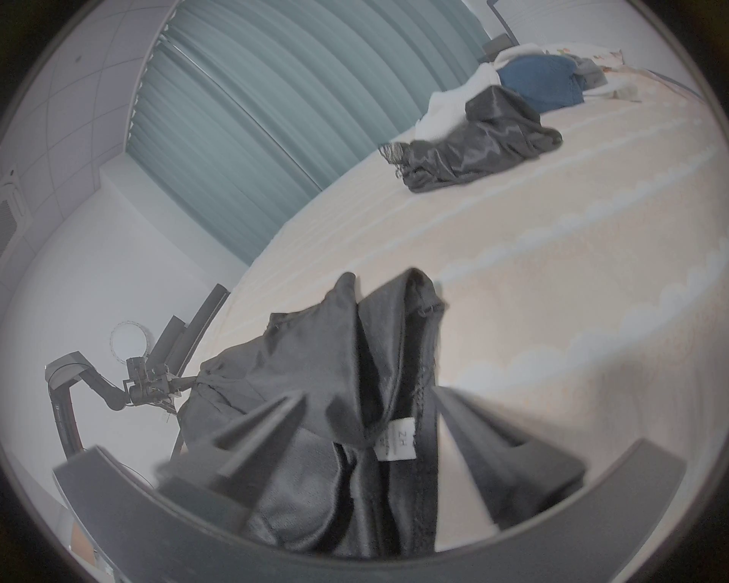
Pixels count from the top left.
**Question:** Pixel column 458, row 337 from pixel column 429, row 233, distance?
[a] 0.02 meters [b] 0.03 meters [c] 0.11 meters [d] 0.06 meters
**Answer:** c

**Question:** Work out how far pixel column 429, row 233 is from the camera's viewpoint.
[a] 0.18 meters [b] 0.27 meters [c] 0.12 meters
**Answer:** a

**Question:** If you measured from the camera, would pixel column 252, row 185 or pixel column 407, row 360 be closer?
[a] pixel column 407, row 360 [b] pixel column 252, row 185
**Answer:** a

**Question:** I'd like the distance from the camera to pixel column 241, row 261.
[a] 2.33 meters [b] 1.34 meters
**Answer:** a

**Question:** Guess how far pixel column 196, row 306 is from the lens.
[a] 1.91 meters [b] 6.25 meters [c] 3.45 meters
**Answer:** a

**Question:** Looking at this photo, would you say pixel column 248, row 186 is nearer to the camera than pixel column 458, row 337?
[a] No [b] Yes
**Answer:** a

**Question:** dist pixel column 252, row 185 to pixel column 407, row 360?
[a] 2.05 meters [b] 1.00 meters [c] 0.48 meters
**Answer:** a

